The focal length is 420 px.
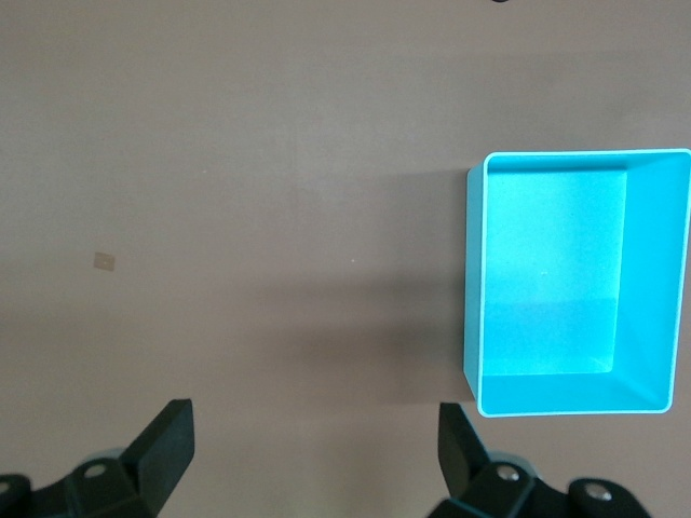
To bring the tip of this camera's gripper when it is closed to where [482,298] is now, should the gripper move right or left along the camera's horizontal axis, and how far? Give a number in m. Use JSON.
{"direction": "right", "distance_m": 0.175}

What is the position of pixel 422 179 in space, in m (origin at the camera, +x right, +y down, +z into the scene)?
(0.102, -0.111, 0.575)

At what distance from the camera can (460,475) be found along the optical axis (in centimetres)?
11.9

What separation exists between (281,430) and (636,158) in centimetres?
59.8

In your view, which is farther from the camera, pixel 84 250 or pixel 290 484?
pixel 290 484

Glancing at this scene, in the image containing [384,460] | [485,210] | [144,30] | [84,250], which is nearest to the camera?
[485,210]

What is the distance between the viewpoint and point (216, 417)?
0.622 meters

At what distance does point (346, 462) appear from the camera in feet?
2.070

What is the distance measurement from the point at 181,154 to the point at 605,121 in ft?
1.901

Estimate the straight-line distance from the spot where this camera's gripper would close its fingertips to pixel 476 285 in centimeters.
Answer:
41.0

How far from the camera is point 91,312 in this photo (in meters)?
0.602

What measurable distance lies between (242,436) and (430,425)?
0.927ft

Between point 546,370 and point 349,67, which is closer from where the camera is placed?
point 349,67

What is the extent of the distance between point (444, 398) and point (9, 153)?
0.707m

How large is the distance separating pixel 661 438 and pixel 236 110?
782mm

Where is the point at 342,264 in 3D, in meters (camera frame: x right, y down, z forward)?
(-0.008, 0.006, 0.591)

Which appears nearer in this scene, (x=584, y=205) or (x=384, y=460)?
(x=584, y=205)

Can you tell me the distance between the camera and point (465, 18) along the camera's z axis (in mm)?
547

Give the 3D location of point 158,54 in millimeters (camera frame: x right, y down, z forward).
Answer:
(-254, -276, 554)

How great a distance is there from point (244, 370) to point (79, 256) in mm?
287

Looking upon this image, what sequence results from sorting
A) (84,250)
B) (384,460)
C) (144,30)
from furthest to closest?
(384,460), (84,250), (144,30)

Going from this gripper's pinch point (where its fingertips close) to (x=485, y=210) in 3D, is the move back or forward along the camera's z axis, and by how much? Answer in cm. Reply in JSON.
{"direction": "forward", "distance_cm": 32.9}

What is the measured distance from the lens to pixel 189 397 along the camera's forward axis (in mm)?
618

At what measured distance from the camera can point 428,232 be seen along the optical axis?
0.584 meters

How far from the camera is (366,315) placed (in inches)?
23.64

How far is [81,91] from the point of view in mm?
561

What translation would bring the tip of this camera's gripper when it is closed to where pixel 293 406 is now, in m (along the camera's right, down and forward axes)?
(-0.071, 0.157, 0.456)
